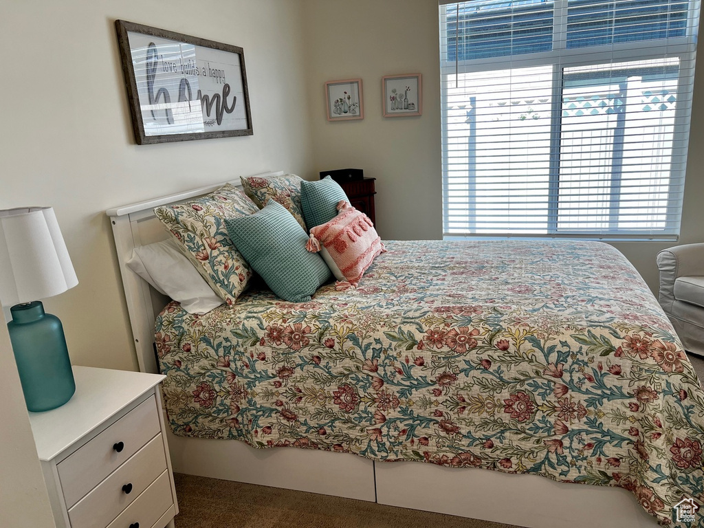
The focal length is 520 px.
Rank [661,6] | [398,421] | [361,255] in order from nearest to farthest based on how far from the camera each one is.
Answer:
[398,421], [361,255], [661,6]

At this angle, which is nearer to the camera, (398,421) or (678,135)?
(398,421)

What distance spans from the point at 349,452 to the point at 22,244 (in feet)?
4.01

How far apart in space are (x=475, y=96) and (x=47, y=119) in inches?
109

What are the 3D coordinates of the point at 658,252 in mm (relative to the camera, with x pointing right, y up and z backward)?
(2020, 75, -3412)

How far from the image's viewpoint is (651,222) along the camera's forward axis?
3496 mm

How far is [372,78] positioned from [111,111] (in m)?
2.13

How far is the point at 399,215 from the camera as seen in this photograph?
3924mm

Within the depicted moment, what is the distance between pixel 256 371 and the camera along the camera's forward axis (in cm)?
189

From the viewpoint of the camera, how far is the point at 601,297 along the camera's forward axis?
1.88 metres

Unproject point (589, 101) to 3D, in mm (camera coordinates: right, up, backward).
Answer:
(1573, 1077, -3434)

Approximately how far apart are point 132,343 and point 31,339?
646 mm

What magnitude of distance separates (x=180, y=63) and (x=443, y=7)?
2004 mm

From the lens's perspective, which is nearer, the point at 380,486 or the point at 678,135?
the point at 380,486

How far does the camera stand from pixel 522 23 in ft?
11.4

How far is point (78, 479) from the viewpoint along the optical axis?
1408 millimetres

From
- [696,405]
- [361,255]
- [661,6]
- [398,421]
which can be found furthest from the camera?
[661,6]

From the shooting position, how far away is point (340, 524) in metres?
1.84

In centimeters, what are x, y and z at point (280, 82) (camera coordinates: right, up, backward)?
(-47, 120, -342)

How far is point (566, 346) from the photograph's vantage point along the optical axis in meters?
1.59

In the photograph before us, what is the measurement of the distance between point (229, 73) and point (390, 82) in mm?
1294

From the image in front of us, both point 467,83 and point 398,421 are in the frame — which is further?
point 467,83

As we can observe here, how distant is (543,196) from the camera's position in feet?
12.1
